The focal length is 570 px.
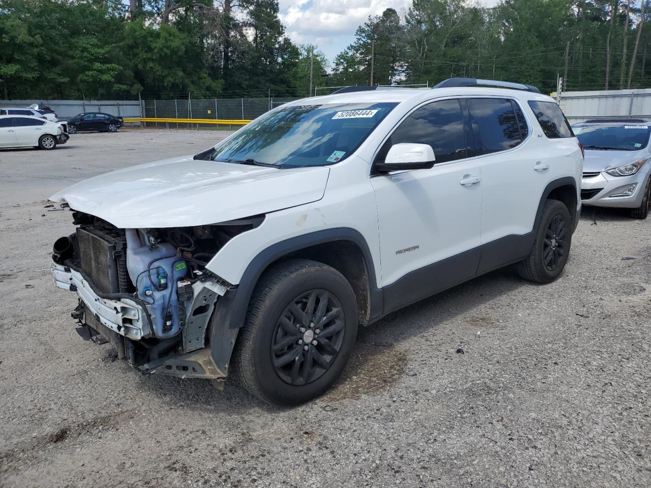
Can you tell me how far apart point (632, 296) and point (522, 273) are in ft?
3.33

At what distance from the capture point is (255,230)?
10.0 ft

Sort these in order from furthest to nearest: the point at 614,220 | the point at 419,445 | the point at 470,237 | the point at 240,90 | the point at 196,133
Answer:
the point at 240,90, the point at 196,133, the point at 614,220, the point at 470,237, the point at 419,445

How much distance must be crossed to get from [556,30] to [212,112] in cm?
5173

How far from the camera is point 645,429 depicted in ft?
10.4

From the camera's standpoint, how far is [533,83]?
71500 millimetres

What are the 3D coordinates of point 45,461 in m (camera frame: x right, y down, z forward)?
(-1.46, 1.13, 2.96)

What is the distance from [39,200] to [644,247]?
10.3 meters

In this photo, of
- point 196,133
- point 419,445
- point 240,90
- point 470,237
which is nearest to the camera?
point 419,445

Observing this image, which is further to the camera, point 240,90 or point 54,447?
point 240,90

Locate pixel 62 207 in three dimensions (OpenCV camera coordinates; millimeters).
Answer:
(-1769, -245, 3818)

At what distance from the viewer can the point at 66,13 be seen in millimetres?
48844

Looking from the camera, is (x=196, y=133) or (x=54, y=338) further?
(x=196, y=133)

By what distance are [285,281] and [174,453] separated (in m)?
1.08

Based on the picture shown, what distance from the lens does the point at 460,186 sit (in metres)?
4.31

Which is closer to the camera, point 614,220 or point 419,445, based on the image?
point 419,445

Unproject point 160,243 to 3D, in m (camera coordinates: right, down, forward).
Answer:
(-0.92, 0.00, 3.16)

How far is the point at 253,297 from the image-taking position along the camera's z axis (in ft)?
10.4

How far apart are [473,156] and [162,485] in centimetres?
325

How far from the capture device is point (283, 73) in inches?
2648

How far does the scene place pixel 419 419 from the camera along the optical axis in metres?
3.30

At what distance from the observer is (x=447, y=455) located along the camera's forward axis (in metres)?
2.96

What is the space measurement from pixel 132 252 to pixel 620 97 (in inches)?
1014
